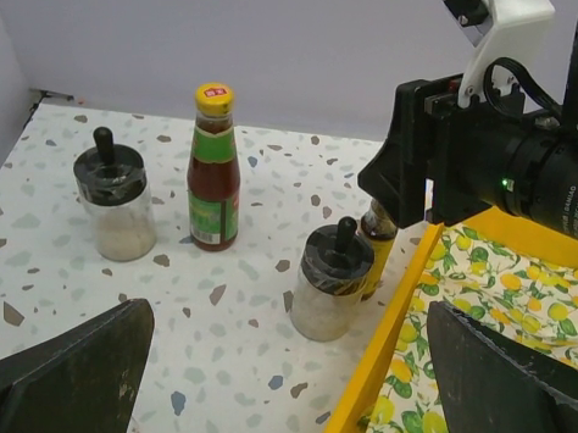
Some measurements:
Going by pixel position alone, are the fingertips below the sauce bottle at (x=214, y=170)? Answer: Yes.
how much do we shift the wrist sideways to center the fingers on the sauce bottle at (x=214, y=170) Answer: 3 in left, roughly.
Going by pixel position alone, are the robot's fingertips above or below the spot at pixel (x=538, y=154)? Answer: In the 2D image, the robot's fingertips are below the spot at pixel (x=538, y=154).
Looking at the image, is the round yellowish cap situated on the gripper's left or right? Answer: left
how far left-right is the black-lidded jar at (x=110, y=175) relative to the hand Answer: About 7 in left.
